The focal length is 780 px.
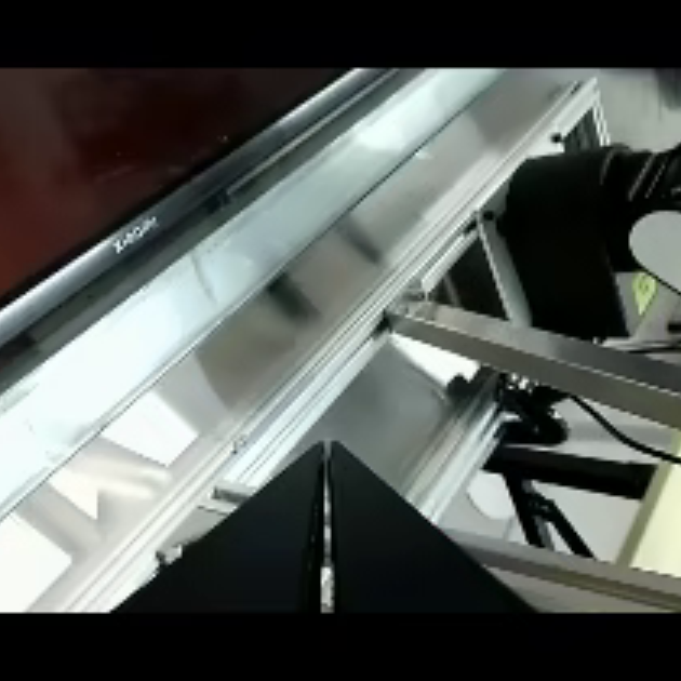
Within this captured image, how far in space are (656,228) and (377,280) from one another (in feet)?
0.617

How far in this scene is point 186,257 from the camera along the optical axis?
1.265ft

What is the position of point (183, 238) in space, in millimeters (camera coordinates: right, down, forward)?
(-78, -51, 387)

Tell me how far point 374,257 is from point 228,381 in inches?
5.64

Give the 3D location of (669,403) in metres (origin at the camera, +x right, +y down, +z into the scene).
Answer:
(0.135, 0.026, 0.322)

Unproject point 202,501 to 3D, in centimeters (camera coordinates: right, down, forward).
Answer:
(-6.9, 8.1, 38.9)

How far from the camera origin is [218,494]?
0.396 meters

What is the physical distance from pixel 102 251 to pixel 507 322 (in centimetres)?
21.3

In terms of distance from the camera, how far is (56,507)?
331 millimetres

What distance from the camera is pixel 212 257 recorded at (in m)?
0.397

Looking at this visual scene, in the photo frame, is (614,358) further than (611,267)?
No

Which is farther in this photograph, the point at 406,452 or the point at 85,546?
the point at 406,452

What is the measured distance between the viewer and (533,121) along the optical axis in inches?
25.38

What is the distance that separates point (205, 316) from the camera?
1.289 feet

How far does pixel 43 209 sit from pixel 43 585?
0.532 ft

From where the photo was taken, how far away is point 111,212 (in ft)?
1.193

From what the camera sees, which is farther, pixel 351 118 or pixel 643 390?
pixel 351 118

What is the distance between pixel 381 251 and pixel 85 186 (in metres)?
0.206

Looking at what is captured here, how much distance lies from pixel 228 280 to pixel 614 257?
0.294 m

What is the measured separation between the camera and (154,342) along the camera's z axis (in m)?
0.368

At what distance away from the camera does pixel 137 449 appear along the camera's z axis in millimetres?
362
